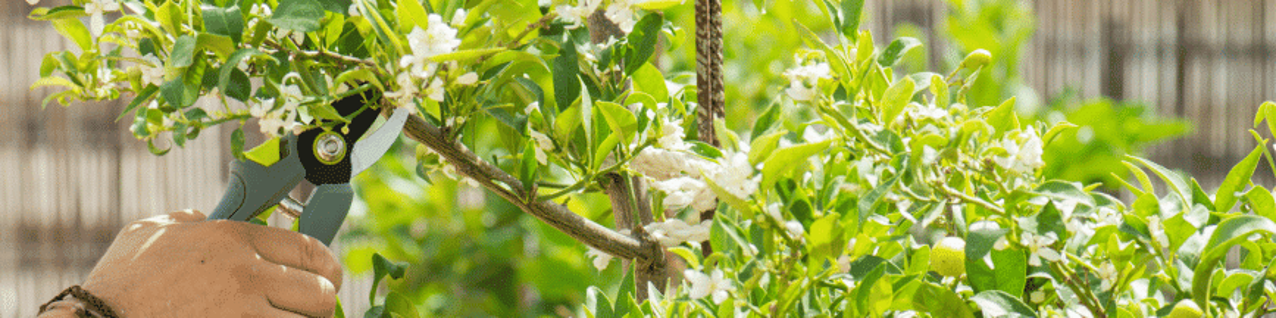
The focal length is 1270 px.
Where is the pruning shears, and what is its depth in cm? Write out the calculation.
Pixel: (312, 167)
Edges: (209, 218), (406, 119)
Apparent size = √((406 − 209)² + (218 − 119)²) = 220 px
Real size ≈ 13.0 cm
Depth = focal length × real size ÷ apparent size = 1270 × 13.0 ÷ 220 = 75.0 cm
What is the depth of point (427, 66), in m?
0.579
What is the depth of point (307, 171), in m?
0.752
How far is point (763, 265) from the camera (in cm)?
56.5
